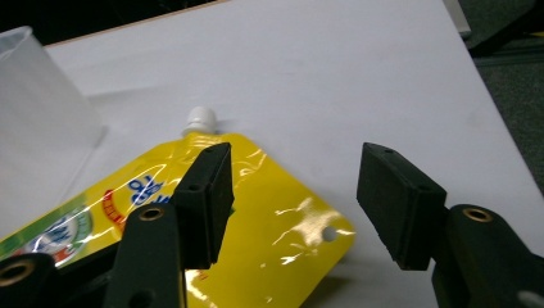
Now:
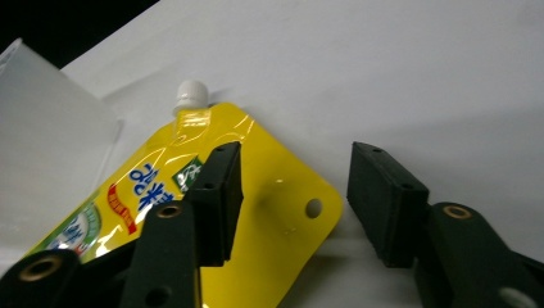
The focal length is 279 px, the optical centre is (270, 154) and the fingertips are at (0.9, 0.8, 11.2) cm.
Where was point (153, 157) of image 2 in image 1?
[154, 170]
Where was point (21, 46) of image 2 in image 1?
[30, 36]
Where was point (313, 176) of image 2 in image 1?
[325, 209]
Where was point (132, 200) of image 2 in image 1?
[129, 209]
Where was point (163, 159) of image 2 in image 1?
[170, 174]
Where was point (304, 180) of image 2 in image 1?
[317, 211]
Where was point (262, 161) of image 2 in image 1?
[275, 190]
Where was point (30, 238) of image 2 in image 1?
out of view
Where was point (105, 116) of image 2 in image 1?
[92, 118]
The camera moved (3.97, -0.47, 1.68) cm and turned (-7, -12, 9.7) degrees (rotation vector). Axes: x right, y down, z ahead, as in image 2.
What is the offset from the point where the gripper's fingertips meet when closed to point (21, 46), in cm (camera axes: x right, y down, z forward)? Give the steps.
Match in image 1: (30, 36)
Lens distortion: small
Without the rotation = (30, 36) rotated by (7, 12, -9.7) degrees = (92, 49)
Parallax in x = 92 - 21 = 71 px
Pixels from centre = 92 - 270 = -178 px
Depth = (focal length * move right - pixels from centre * move ahead) / parallax = (279 * 3.97 - (-178) * 1.68) / 71 = (1107.63 - (-299.04)) / 71 = 1406.67 / 71 = 19.8 cm
Right of the camera: about -17.8 cm
Down from the camera: about -7.8 cm
Offset = (right, down, depth) - fingertips = (-17.8, -7.8, 19.8) - (0.9, 0.8, 11.2) = (-18.7, -8.6, 8.6) cm
Between the fingers? no
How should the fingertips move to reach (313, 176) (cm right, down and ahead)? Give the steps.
Match in image 1: (325, 209)
Lens distortion: small
Without the rotation = (325, 209) rotated by (7, 12, -9.7) degrees = (394, 161)
Parallax in x = 394 - 313 = 81 px
Pixels from centre = 394 - 270 = 124 px
Depth = (focal length * move right - pixels from centre * move ahead) / parallax = (279 * 3.97 - 124 * 1.68) / 81 = (1107.63 - 208.32) / 81 = 899.31 / 81 = 11.1 cm
Right of the camera = (x - centre x) * depth / focal length = (313 - 270) * 11.1 / 279 = 1.7 cm
Down from the camera = (y - centre y) * depth / focal length = (176 - 154) * 11.1 / 279 = 0.9 cm
Offset = (right, down, depth) - fingertips = (1.7, 0.9, 11.1) - (0.9, 0.8, 11.2) = (0.8, 0.1, -0.1) cm
Between the fingers? yes
